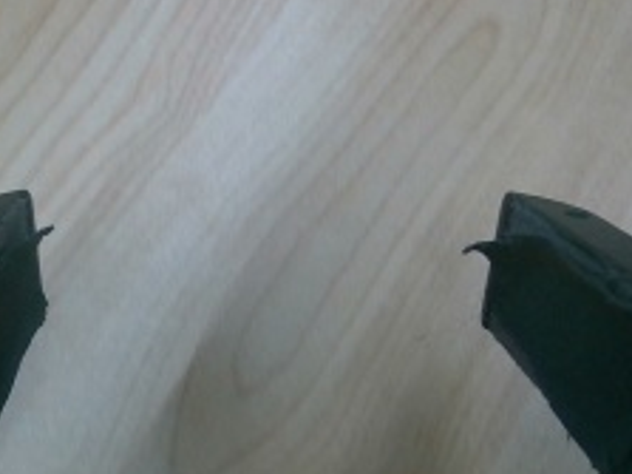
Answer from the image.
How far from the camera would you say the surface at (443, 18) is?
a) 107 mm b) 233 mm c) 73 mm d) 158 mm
d
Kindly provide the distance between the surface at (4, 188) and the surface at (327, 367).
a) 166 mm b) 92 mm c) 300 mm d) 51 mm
b
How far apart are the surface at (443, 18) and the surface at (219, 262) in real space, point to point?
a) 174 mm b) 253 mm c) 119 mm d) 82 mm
d
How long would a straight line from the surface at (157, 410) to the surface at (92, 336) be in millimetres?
23 mm
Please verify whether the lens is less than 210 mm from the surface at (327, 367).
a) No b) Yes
b
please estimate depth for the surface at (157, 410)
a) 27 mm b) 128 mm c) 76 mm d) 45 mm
b
